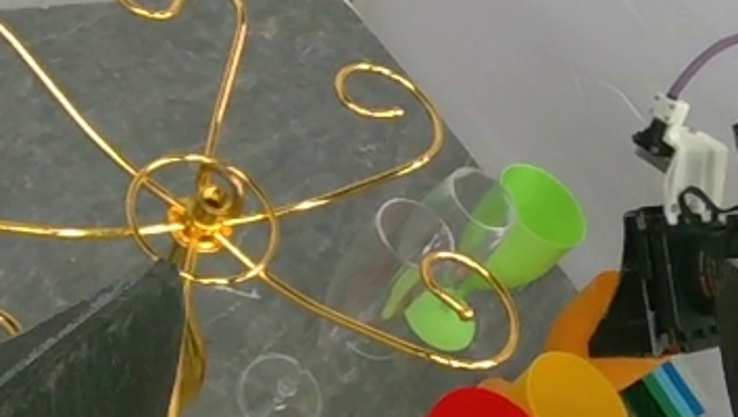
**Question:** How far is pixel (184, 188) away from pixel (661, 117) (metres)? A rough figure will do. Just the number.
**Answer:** 0.40

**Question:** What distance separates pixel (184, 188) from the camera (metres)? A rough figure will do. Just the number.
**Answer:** 0.77

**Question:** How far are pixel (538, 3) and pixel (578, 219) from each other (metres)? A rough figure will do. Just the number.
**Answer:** 0.31

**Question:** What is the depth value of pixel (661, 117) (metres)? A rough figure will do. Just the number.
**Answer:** 0.60

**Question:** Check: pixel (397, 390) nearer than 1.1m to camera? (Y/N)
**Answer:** Y

